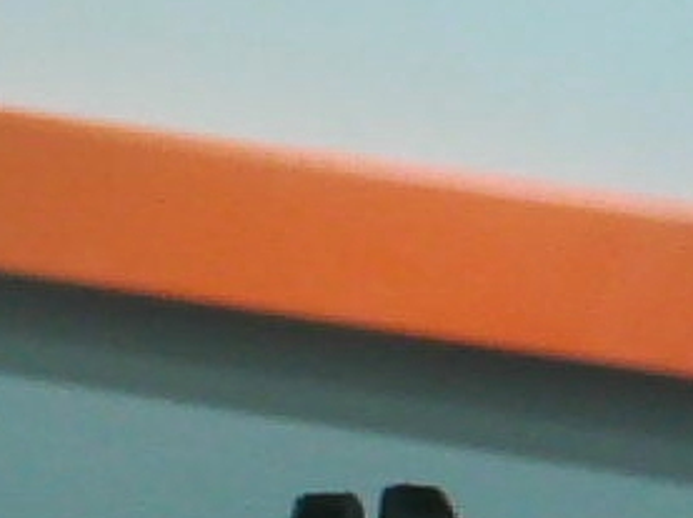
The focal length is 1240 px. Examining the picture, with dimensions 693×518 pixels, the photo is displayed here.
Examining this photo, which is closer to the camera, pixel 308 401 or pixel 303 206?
pixel 303 206

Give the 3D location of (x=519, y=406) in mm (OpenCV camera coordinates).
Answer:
(28, 24, 201)

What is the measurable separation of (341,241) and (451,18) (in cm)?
4.9

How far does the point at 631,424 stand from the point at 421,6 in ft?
0.250

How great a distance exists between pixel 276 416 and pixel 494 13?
2.97 inches

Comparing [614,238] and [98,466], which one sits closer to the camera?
[614,238]

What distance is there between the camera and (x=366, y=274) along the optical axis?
177 millimetres

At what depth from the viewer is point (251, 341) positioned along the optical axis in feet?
0.671

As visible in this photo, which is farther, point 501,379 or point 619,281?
point 501,379

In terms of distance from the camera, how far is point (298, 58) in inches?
8.17

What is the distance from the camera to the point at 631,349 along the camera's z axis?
0.173 meters

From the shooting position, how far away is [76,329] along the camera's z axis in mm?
206

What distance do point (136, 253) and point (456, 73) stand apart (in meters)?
0.062

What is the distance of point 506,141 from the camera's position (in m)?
0.204

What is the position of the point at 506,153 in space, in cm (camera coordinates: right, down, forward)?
(2.7, -1.7, 20.4)

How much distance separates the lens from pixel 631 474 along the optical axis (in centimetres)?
20.3

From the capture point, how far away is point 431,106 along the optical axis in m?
0.205

